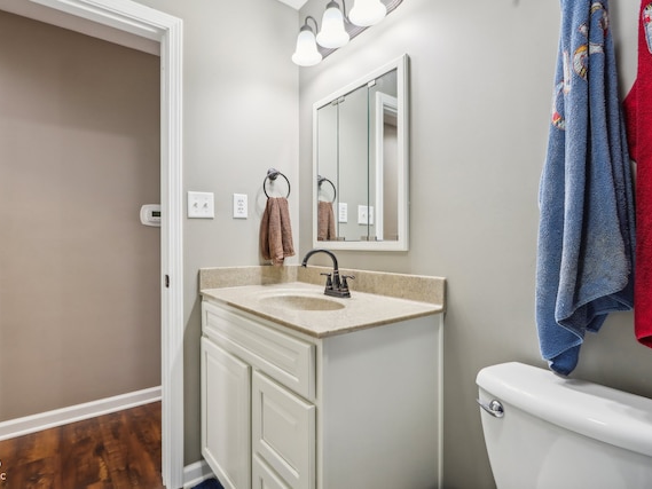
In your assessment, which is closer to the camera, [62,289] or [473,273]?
[473,273]

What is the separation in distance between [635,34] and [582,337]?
0.68m

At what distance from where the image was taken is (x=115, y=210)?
2.11m

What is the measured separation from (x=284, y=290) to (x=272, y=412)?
2.09 feet

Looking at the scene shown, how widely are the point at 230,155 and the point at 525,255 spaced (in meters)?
1.31

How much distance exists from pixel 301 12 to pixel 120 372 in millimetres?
2433

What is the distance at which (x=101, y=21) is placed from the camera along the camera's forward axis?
1.36 metres

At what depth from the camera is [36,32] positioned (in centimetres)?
188

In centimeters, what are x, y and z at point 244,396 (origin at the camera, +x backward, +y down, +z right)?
(-113, 51, -28)

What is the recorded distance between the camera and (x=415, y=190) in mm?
1262

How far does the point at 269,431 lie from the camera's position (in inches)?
40.2

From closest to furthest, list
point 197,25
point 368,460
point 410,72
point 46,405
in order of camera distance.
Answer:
point 368,460 → point 410,72 → point 197,25 → point 46,405

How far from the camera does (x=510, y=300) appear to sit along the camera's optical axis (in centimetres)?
99

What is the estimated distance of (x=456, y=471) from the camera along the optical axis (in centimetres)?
110

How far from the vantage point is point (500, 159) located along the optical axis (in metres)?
1.01

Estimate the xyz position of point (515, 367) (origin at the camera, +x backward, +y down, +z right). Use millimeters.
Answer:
(-897, 322, 497)

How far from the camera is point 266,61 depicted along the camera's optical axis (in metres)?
1.76

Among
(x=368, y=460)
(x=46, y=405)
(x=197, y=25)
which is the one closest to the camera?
(x=368, y=460)

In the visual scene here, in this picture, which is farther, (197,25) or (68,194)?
(68,194)

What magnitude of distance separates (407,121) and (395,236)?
0.43m

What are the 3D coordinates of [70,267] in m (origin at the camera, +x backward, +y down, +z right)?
(-1.97, 0.14, -1.52)

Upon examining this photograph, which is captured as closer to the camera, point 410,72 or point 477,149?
point 477,149

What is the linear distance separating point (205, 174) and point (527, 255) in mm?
1323
